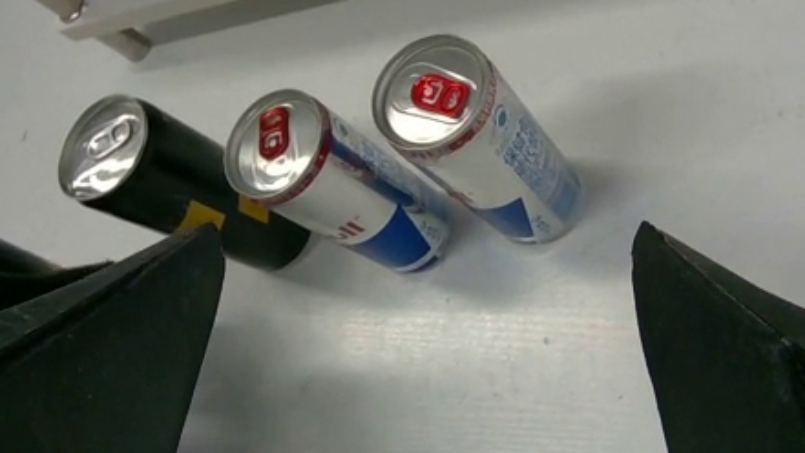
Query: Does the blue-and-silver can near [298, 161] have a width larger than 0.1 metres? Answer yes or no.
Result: No.
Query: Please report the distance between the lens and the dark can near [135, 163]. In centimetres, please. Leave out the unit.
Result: 32.4
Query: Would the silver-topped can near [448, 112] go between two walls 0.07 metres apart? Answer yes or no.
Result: Yes.
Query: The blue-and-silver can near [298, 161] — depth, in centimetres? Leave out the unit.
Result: 29.9
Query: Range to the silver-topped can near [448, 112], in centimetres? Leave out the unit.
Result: 27.6
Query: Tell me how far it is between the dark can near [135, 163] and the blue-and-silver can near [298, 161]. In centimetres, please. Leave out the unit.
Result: 8.3
